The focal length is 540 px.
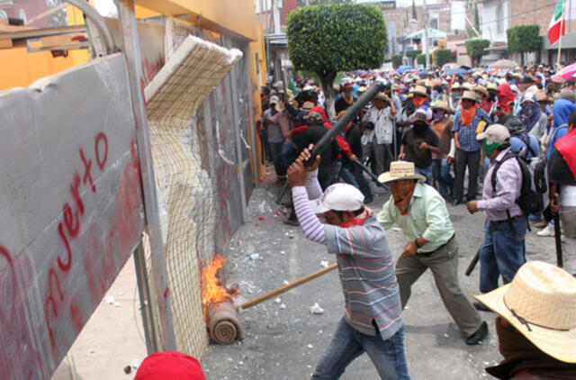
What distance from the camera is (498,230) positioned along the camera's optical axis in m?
5.20

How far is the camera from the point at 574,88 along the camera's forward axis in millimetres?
11828

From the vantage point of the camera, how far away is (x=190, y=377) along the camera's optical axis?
1.70 m

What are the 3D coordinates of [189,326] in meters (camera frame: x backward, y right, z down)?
(-4.29, -0.78, 1.07)

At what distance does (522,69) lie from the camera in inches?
1227

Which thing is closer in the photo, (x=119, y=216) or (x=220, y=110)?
(x=119, y=216)

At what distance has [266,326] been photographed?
17.6 feet

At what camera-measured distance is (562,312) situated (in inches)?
81.0

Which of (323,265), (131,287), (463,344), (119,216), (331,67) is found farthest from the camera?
(331,67)

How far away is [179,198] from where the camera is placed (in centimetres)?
403

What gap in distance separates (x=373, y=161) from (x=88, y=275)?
31.2ft

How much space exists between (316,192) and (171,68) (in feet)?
9.31

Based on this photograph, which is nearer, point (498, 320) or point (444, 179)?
point (498, 320)

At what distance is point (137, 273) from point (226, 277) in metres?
2.76

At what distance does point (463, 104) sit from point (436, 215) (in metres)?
5.05

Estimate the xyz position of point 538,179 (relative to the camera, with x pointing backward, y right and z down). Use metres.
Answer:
(-5.38, 2.47, -0.10)

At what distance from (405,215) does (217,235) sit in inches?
84.8

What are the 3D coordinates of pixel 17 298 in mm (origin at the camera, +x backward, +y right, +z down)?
(-1616, -802, 322)

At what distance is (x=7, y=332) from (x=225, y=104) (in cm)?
561

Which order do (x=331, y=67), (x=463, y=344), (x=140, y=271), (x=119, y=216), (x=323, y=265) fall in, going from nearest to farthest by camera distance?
(x=119, y=216), (x=140, y=271), (x=463, y=344), (x=323, y=265), (x=331, y=67)

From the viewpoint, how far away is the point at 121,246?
8.87ft

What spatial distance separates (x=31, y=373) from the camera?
67.4 inches
